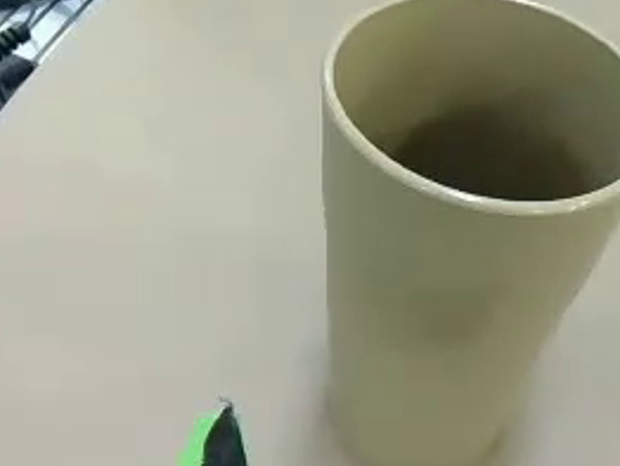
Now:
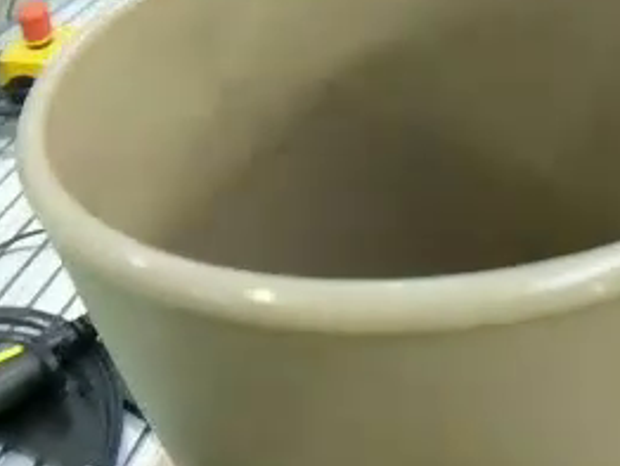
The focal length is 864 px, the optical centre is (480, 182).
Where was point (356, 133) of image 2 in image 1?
out of view
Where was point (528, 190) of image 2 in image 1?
out of view
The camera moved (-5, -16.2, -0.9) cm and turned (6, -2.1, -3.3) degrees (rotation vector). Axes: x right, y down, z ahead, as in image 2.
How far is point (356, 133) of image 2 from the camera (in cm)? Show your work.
Same point in image 1: out of view, so can't triangulate
Depth ~ 12.4 cm
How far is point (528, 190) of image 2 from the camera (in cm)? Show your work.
Same point in image 1: out of view, so can't triangulate
Depth ~ 13.1 cm
